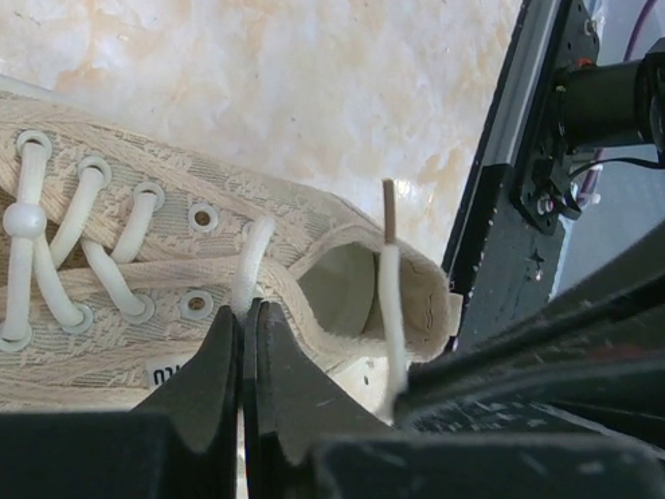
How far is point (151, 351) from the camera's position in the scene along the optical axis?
0.500 feet

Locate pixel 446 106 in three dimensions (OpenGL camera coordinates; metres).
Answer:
(0.071, 0.091, -0.382)

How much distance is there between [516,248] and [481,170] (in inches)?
2.90

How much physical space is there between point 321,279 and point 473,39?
27.3 centimetres

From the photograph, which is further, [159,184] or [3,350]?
[159,184]

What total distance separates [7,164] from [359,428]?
0.344 feet

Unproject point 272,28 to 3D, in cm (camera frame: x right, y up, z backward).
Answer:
(-2.8, 10.0, -26.1)

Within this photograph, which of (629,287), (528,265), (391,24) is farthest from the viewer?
(528,265)

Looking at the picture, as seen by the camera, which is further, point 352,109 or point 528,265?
point 528,265

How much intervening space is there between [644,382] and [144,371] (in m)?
0.13

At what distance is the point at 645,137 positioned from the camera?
0.45 m

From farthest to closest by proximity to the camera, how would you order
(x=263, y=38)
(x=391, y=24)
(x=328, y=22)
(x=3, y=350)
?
(x=391, y=24), (x=328, y=22), (x=263, y=38), (x=3, y=350)

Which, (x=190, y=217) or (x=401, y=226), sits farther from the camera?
(x=401, y=226)

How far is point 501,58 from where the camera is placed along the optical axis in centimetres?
43.6

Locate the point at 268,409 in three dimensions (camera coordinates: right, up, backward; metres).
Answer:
(-0.010, -0.023, -0.083)

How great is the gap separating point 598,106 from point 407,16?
7.59 inches

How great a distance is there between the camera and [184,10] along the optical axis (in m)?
0.22

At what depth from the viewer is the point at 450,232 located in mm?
392

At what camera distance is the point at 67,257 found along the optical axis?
143 mm

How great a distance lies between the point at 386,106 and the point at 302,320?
0.19m

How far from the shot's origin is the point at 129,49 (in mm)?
206

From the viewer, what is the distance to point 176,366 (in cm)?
15.9

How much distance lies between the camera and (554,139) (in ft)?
1.58
